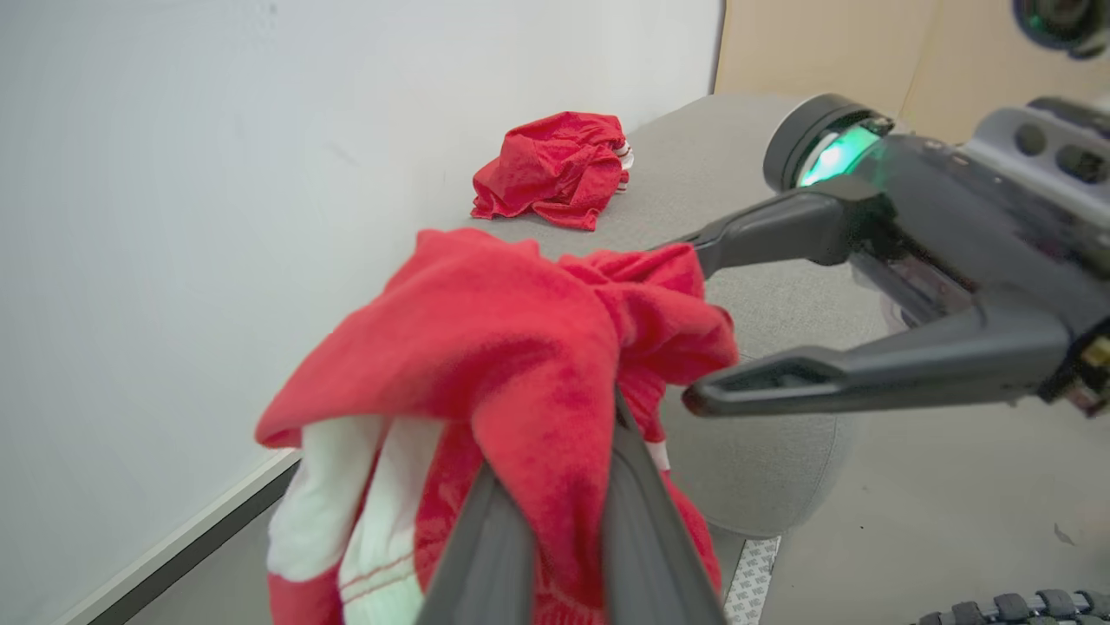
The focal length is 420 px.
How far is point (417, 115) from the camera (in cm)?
63.2
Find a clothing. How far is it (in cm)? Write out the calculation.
Pixel: (557, 174)
Opposite edges: (547, 220), (559, 114)
Apparent size = √((559 - 547)² + (220 - 114)²) = 107 px
Physical size ≈ 13.8 cm
Distance = focal length · physical size / apparent size = 420 · 13.8 / 107 = 54.2 cm
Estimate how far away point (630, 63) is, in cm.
105.5
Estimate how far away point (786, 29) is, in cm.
134.0
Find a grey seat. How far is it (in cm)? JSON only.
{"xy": [753, 465], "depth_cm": 41.0}
